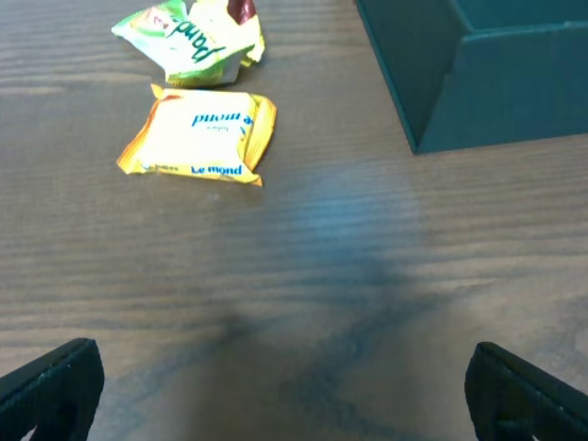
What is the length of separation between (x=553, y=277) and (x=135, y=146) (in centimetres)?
22.9

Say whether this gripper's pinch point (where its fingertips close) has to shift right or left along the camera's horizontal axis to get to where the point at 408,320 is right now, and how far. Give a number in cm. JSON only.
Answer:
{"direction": "right", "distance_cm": 5.8}

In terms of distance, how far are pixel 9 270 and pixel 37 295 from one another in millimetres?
24

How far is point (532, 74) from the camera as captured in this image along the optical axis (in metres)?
0.186

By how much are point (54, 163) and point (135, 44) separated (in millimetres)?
106

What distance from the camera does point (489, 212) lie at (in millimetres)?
218

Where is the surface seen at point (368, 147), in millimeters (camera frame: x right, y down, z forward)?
(44, -44, 242)

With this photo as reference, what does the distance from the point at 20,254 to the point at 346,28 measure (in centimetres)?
26.5

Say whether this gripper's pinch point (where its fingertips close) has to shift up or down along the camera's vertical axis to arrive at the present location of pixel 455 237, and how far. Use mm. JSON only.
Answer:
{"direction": "up", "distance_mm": 25}

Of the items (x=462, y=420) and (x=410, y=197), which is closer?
(x=462, y=420)

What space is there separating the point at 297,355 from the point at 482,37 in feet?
0.519

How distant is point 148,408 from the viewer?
16.9 cm

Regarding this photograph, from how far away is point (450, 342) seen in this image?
7.21 inches

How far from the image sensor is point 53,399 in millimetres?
75

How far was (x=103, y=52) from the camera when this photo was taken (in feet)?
0.955

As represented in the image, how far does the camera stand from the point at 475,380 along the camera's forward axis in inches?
3.64

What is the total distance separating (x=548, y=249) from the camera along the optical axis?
207 mm

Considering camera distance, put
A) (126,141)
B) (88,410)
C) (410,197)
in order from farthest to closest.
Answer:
(126,141) → (410,197) → (88,410)

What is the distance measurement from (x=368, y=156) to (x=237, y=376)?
5.62 inches

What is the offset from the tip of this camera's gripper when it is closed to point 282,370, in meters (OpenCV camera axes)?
(-0.001, 0.033, 0.082)

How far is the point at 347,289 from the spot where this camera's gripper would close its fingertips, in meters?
0.105

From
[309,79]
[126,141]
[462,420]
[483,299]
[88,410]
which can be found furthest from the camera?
[309,79]

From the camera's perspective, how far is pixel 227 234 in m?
0.212

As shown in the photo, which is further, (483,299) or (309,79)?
(309,79)

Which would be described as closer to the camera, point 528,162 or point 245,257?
point 245,257

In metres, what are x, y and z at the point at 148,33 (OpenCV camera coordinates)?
(-0.103, -0.132, 0.276)

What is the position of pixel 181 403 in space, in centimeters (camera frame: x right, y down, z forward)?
(-4.9, 7.9, 17.0)
